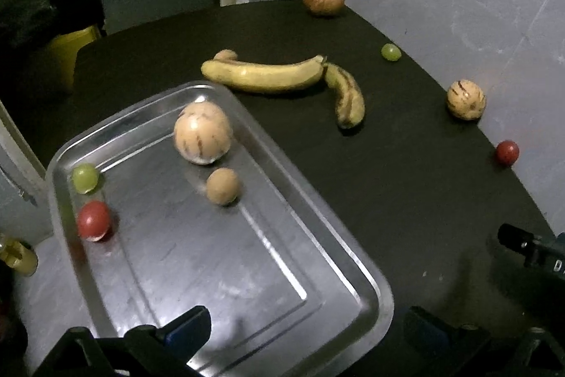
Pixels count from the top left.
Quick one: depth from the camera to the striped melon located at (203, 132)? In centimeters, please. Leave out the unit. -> 22.8
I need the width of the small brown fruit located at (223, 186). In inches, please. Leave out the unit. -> 1.1
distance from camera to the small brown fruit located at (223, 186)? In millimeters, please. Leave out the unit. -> 228
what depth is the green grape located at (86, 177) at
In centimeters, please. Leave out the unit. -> 22.0
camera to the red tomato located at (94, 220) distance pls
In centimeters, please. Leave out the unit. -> 20.0
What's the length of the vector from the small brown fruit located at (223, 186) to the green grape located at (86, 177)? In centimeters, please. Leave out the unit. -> 13.2
